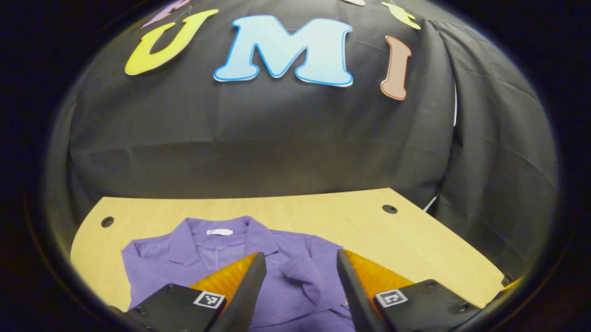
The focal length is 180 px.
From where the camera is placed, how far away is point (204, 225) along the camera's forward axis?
348mm

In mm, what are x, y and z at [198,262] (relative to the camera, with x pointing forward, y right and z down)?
(232, -182, 196)

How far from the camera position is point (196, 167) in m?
0.461

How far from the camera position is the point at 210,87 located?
1.308ft

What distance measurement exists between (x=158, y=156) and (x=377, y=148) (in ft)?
2.437

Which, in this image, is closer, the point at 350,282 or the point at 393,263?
the point at 350,282

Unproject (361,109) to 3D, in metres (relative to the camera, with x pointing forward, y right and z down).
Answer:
(0.494, 0.206, -0.208)

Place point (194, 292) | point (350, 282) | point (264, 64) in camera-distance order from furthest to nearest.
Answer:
point (264, 64) > point (350, 282) > point (194, 292)

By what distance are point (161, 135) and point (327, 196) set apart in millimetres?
588

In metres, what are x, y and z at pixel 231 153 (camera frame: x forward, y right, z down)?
(0.467, -0.183, -0.044)

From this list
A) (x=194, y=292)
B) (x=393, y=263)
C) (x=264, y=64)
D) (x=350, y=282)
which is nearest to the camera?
(x=194, y=292)

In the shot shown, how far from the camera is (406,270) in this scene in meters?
0.234

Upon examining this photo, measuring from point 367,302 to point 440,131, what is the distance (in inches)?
33.41

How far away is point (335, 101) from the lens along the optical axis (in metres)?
0.468

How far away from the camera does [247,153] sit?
477 millimetres

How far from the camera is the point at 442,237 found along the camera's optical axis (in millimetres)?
317

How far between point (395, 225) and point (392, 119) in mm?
411

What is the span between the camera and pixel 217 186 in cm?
49.3

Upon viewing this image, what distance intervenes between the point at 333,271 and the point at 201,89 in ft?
1.945

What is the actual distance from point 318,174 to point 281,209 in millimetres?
176

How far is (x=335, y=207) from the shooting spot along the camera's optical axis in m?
0.485

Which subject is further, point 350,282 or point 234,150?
point 234,150
